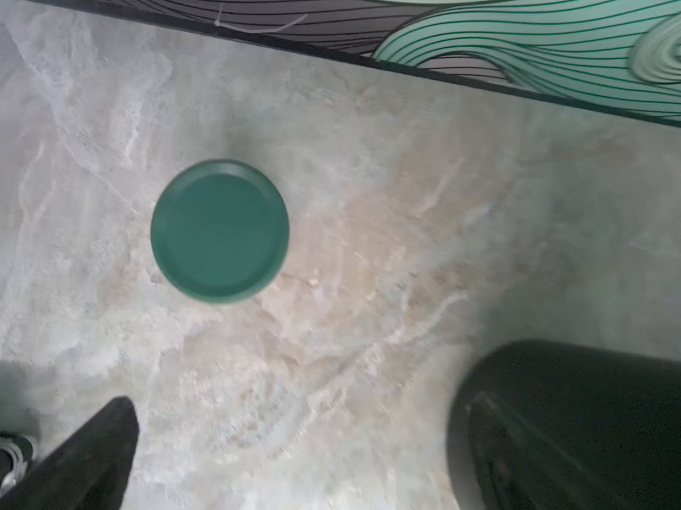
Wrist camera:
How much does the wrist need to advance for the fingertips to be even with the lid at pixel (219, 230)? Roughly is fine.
Looking down the gripper's axis, the fingertips are behind the lid at pixel (219, 230) by 11cm.

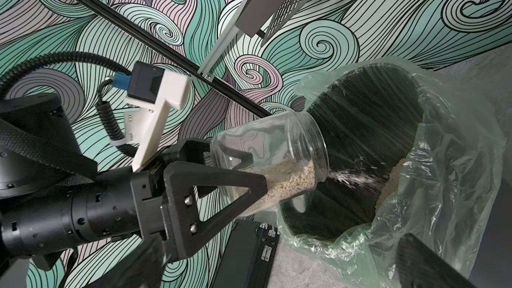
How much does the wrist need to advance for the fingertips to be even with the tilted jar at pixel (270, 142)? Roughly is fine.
Looking down the gripper's axis, the fingertips are behind the tilted jar at pixel (270, 142) by 13cm.

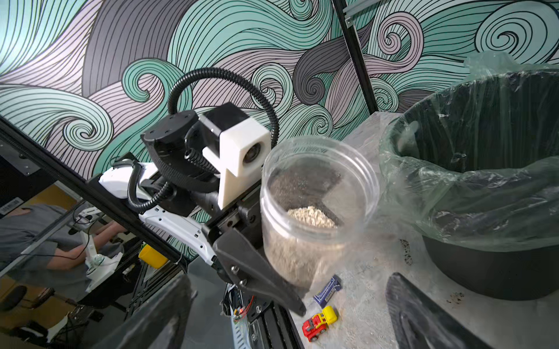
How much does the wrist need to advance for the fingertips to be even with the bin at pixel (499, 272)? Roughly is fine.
Looking down the gripper's axis, the fingertips are behind the bin at pixel (499, 272) by 12cm.

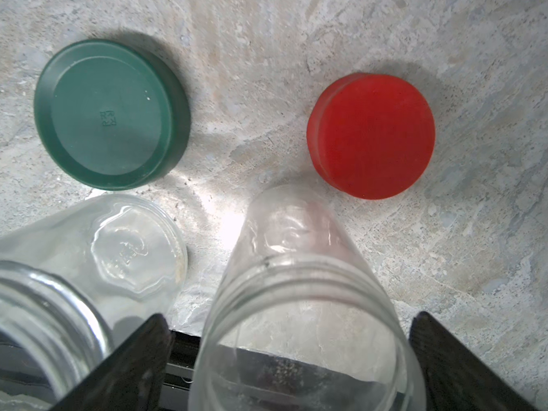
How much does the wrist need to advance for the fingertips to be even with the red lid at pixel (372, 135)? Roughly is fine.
Looking down the gripper's axis, the fingertips are behind the red lid at pixel (372, 135) by 8cm.

